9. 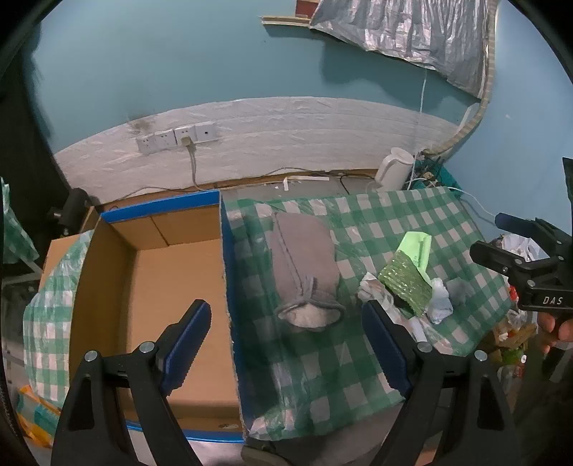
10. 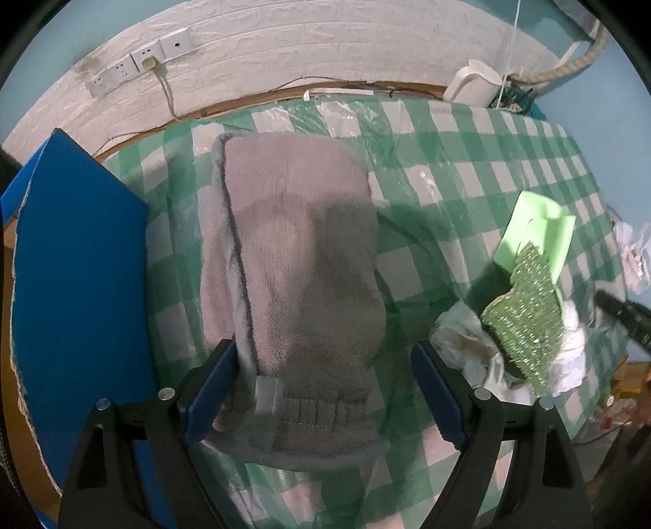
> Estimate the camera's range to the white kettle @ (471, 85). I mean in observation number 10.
45.3 centimeters
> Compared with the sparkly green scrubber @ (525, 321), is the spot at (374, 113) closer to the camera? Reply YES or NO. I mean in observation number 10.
NO
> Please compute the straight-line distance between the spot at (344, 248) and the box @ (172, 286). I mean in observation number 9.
31.1 centimeters
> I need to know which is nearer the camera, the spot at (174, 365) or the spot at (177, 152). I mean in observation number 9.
The spot at (174, 365)
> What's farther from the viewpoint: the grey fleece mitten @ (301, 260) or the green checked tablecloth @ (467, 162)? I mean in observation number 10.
The green checked tablecloth
